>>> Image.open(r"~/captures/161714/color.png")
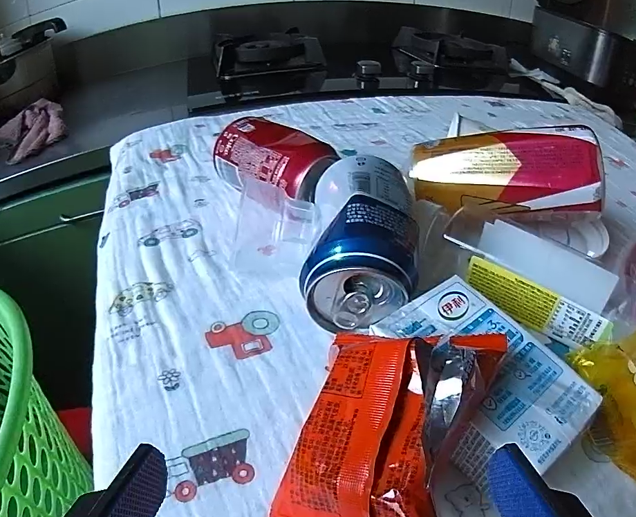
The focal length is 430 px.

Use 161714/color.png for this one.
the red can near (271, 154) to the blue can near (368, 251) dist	14 cm.
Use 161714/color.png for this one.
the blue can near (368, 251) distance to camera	21 cm.
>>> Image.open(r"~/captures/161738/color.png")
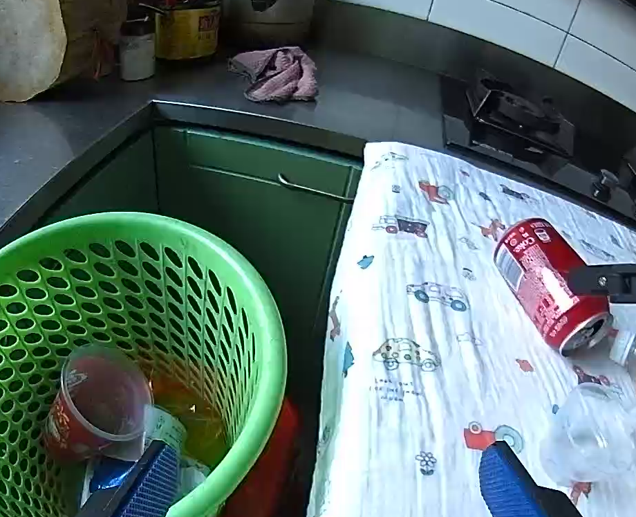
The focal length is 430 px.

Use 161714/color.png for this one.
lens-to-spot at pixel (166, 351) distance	24 cm.
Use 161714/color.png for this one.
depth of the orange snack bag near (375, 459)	13 cm.
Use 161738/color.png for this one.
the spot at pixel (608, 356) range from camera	31 cm.
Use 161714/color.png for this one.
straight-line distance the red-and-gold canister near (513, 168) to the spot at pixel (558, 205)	4 cm.
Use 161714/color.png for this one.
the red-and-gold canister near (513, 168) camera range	27 cm.
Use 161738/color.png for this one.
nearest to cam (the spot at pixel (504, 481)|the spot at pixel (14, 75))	The spot at pixel (504, 481).
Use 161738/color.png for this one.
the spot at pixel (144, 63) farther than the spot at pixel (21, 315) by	33 cm.
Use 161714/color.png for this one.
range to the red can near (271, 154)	31 cm.
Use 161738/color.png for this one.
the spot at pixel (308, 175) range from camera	62 cm.
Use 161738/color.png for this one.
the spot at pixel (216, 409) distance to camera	40 cm.
